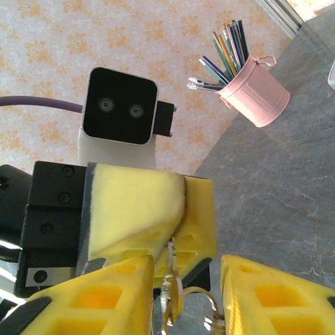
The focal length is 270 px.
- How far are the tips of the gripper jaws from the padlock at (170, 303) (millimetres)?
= 13
